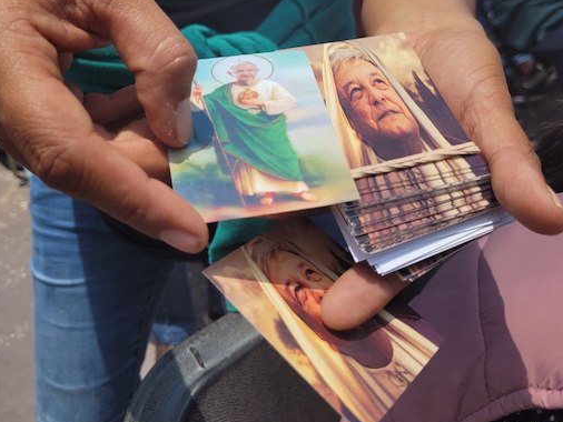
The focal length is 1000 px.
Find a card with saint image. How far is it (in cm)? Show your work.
Position in the image: (300, 330)
Opposite edges: (240, 248), (401, 392)
Size in pixels = √((401 − 240)² + (392 − 248)²) = 216 px
Physical size ≈ 7.8 cm
Depth = focal length × physical size / size in pixels = 1000 × 7.8 / 216 = 36.1 cm
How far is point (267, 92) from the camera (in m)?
0.407
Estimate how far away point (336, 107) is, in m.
0.405
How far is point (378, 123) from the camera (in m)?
0.401
